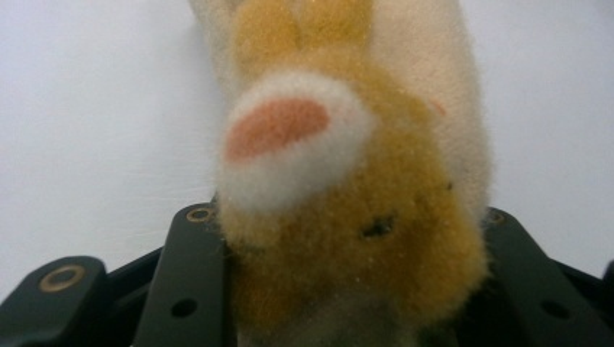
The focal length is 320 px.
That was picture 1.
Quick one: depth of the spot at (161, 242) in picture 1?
110 mm.

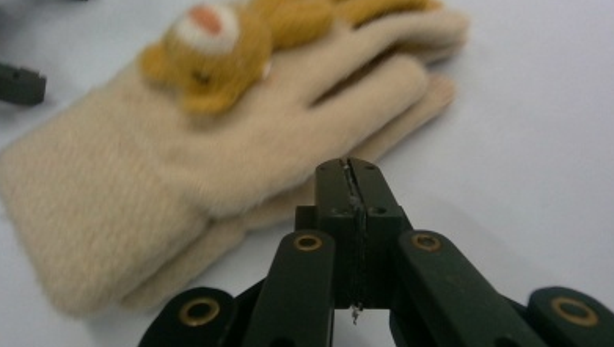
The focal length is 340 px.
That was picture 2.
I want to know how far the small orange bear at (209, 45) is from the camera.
128 mm.

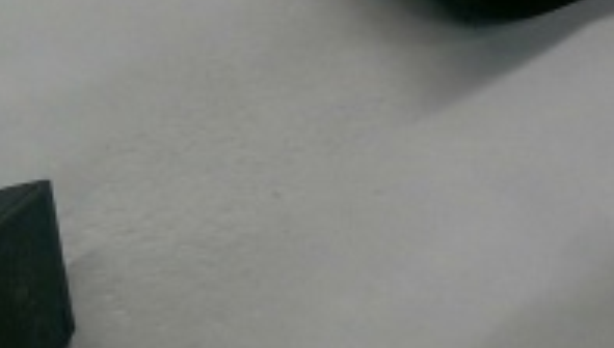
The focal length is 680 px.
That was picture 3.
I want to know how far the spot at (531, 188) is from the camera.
106 mm.

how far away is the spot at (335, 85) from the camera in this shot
116 mm.

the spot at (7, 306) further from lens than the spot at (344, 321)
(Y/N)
N.

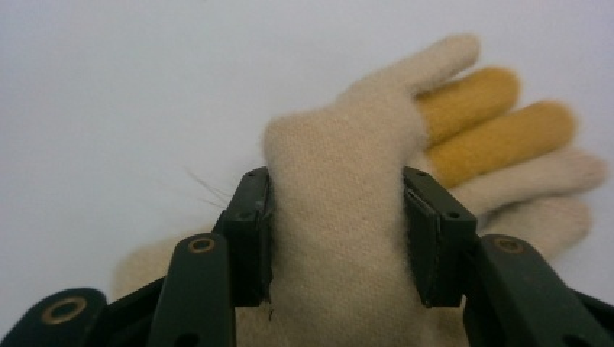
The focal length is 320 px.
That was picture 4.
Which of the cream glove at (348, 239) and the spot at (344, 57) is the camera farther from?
The spot at (344, 57).

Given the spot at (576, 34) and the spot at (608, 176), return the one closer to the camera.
The spot at (608, 176).

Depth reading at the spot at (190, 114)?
154 mm.

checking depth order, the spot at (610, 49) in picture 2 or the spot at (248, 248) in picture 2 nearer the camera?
The spot at (248, 248) in picture 2.

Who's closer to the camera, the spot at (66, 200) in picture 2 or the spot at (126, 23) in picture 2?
The spot at (66, 200) in picture 2.

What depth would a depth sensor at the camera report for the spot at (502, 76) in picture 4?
124 mm.

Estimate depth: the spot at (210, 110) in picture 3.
115 mm.

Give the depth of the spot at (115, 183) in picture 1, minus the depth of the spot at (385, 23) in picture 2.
-36 mm.

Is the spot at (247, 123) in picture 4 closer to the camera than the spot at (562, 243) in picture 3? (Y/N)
N.

